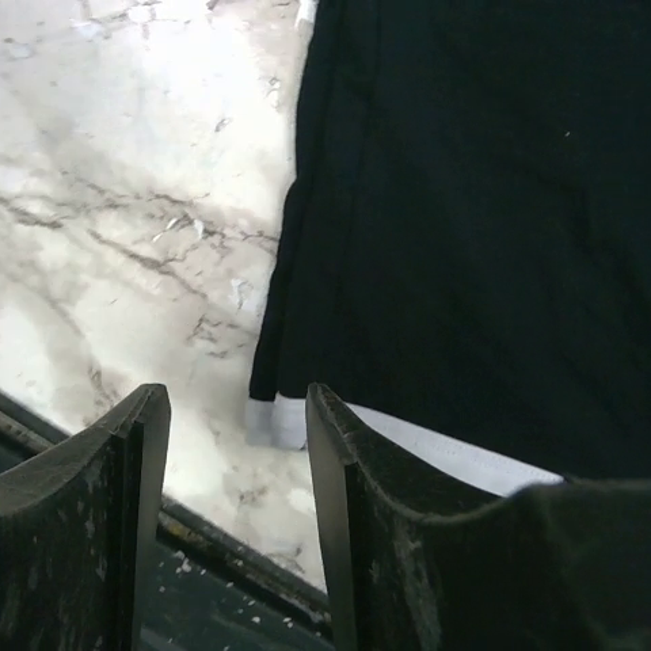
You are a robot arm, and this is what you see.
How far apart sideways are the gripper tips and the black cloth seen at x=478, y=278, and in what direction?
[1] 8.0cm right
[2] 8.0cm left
1
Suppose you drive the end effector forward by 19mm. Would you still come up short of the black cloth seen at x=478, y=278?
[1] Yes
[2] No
1
